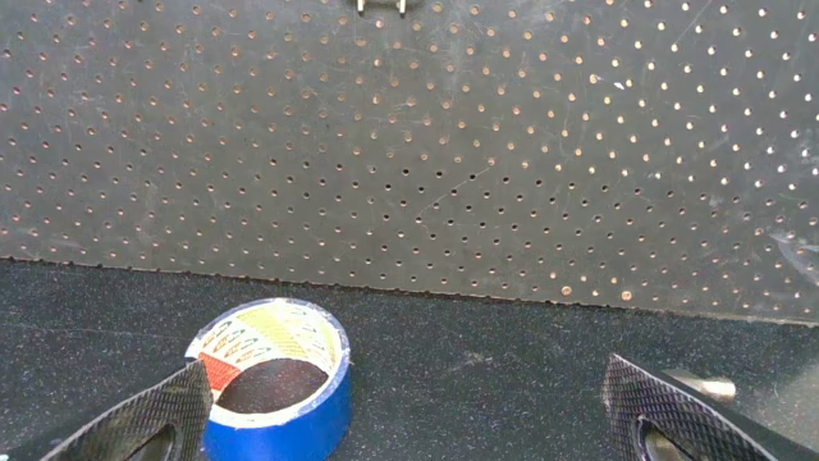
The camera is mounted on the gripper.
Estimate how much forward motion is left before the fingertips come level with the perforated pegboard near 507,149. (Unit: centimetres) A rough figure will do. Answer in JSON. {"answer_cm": 23}
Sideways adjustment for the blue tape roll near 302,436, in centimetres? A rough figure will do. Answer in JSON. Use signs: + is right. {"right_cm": -5}
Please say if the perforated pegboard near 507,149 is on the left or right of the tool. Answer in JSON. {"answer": "right"}
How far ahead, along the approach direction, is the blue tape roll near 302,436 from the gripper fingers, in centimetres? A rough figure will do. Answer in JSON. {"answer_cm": 6}
